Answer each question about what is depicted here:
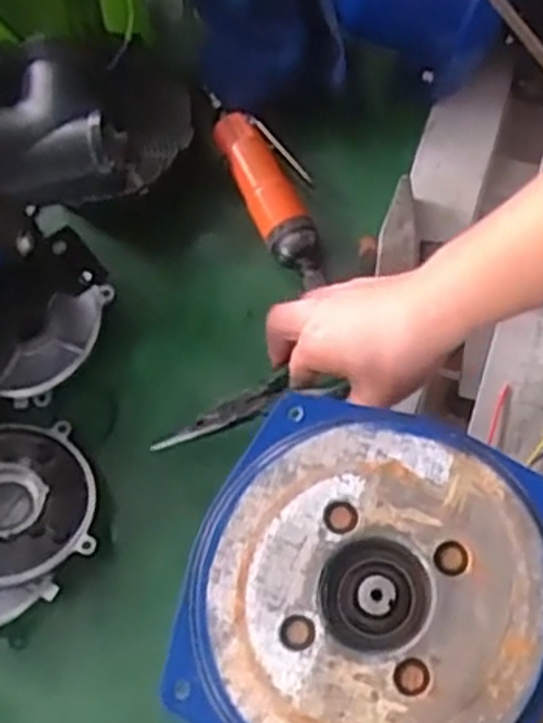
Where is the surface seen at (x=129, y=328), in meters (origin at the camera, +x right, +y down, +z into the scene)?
(-0.112, -0.027, 0.718)

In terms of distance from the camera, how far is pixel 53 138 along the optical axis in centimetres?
55.9

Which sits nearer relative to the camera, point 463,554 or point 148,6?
point 463,554

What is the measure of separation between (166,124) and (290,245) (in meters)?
0.189

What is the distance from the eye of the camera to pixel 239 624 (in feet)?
1.534

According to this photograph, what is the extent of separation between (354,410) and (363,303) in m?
0.070

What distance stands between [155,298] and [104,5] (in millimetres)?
238

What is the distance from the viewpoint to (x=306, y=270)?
0.681 metres

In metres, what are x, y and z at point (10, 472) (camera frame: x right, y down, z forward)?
(-0.185, 0.080, 0.652)

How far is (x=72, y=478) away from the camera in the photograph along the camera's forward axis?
2.168ft

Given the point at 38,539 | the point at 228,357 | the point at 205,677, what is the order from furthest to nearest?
the point at 228,357
the point at 38,539
the point at 205,677

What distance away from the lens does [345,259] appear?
685 mm

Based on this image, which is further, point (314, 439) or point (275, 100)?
point (275, 100)

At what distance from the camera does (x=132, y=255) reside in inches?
29.20

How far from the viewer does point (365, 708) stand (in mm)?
446

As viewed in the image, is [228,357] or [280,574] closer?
[280,574]

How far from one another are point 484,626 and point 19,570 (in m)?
0.333

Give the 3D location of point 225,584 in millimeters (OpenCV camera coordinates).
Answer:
(-24, 120, 474)

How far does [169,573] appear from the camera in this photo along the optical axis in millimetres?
636

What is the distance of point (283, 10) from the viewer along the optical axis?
67.7 cm

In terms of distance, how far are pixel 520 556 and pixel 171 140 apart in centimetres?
48.8

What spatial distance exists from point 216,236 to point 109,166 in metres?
0.194

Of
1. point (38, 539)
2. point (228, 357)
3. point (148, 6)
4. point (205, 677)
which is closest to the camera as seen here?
point (205, 677)
